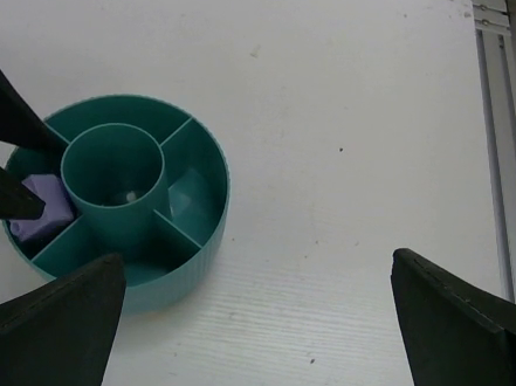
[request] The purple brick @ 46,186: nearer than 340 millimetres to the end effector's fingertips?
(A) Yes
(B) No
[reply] A
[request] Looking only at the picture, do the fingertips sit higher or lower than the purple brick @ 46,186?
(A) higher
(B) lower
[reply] B
